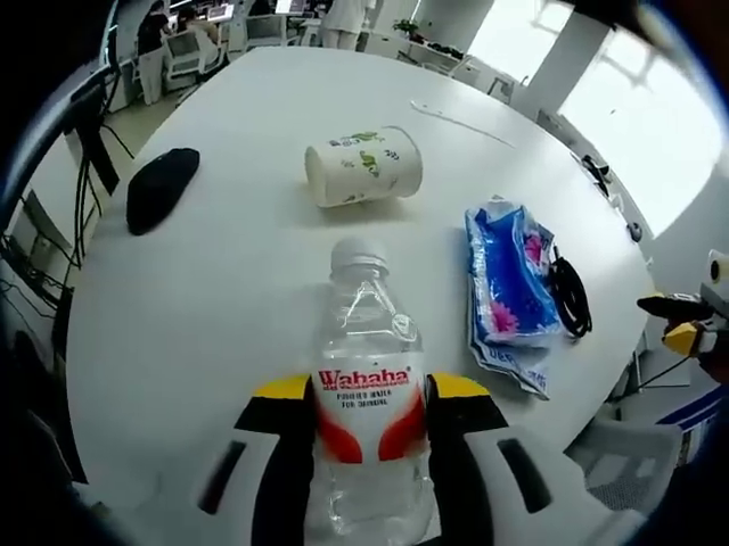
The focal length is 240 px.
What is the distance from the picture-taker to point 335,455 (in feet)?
0.28

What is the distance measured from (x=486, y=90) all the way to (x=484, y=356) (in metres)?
3.92

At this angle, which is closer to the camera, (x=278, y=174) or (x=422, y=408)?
(x=422, y=408)

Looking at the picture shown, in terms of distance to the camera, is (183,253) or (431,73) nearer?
(183,253)

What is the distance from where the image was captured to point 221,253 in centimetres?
15.5

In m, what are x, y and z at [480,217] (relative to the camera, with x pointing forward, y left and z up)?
(0.213, -0.104, 0.052)

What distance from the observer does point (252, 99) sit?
27.7 cm

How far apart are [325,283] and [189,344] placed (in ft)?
0.35

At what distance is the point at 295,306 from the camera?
154 mm

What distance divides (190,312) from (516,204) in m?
0.30

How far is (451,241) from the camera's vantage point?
0.22 metres

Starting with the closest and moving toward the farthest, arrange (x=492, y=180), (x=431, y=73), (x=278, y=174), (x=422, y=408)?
(x=422, y=408) → (x=278, y=174) → (x=492, y=180) → (x=431, y=73)

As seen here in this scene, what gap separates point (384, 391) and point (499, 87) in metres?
3.58

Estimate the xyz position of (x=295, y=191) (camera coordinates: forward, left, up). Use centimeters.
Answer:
(20.1, 7.0, 7.2)

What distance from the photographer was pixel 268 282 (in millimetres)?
156

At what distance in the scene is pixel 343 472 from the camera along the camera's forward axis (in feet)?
0.28

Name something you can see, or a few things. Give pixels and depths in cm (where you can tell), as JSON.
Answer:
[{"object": "clear water bottle", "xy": [366, 398]}, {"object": "paper cup", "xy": [365, 166], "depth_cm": 16.8}, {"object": "blue packet", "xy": [508, 284], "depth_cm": 18.6}, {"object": "black cable", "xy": [571, 295]}, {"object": "white table", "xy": [228, 284], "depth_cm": 14.6}, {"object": "dark pouch", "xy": [160, 188]}]

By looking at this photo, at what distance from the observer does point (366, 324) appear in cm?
10.4
